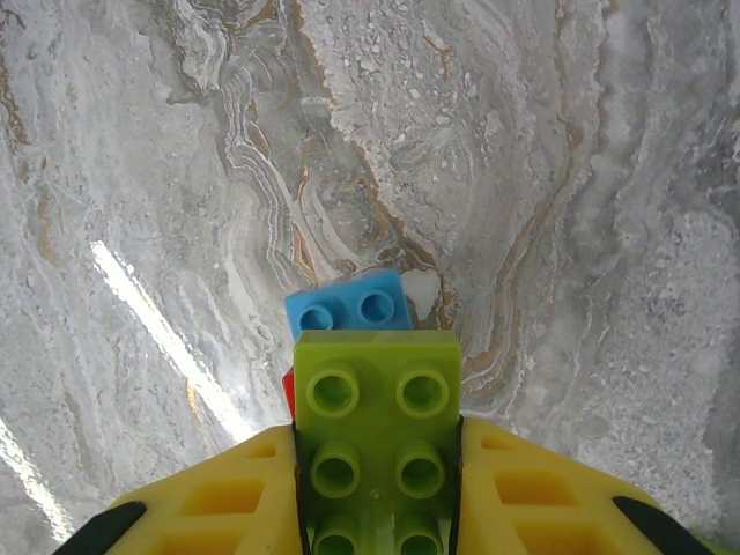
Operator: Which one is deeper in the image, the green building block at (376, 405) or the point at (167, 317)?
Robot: The point at (167, 317) lies farther out.
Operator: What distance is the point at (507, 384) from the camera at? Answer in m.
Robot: I'd say 0.197 m.
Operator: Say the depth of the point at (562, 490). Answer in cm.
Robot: Roughly 6.6 cm from the viewpoint.
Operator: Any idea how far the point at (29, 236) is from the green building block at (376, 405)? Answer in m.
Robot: That's roughly 0.198 m.
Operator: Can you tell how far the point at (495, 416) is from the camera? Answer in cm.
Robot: Close to 19.8 cm.
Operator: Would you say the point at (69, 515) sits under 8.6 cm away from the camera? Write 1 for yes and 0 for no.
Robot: 0
